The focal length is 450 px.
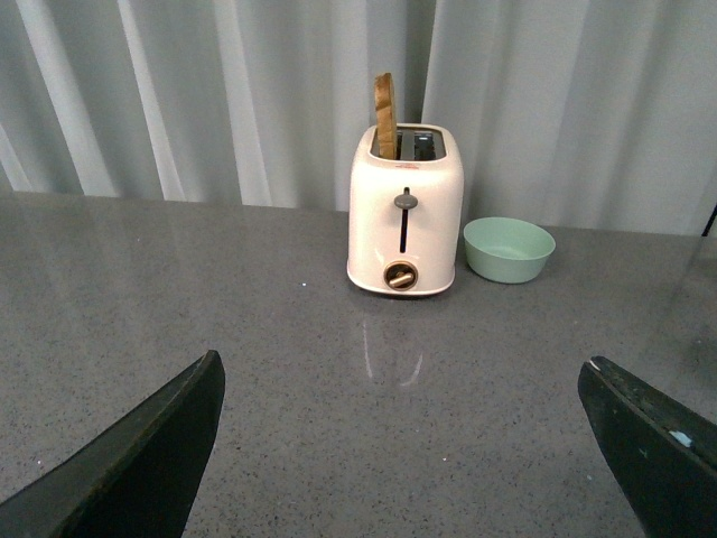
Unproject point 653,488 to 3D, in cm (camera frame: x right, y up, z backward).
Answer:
(5.2, -3.8, -7.8)

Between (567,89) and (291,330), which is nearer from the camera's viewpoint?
(291,330)

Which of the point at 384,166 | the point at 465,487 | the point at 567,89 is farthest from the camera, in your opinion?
the point at 567,89

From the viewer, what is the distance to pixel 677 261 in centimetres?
64.1

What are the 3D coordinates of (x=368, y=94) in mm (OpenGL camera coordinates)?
(14, 262, -646)

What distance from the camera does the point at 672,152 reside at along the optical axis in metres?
0.652

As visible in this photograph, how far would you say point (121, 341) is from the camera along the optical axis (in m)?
0.482

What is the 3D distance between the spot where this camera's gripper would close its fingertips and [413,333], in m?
0.401

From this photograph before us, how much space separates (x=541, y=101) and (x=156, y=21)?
22.38 inches

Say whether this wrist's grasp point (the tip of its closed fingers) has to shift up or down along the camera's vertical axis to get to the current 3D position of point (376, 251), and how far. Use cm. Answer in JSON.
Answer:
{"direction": "up", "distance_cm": 4.8}

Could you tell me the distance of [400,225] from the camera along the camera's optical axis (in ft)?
1.581

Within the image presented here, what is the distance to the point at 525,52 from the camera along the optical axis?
2.001ft

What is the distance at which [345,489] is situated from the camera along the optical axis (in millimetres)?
336

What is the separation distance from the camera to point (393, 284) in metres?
0.512

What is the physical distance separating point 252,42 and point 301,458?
0.561m

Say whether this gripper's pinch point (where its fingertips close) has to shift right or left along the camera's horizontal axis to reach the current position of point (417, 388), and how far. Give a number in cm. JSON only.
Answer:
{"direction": "right", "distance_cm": 4.7}

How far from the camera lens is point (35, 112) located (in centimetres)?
77.4

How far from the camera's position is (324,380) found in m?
0.433

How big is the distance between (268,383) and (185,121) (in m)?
0.505

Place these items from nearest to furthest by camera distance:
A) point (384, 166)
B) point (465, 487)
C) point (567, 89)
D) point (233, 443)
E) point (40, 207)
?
point (465, 487) < point (233, 443) < point (384, 166) < point (567, 89) < point (40, 207)

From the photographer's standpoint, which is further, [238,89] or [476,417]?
[238,89]

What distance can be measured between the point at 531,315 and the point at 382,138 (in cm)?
27.1

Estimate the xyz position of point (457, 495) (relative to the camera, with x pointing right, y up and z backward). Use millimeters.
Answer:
(74, -165, -332)

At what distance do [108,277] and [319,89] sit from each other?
0.412m

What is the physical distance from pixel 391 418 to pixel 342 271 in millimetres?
253

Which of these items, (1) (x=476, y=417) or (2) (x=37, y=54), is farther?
(2) (x=37, y=54)

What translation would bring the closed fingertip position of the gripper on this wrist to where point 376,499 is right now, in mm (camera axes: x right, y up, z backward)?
(5, -144, -228)
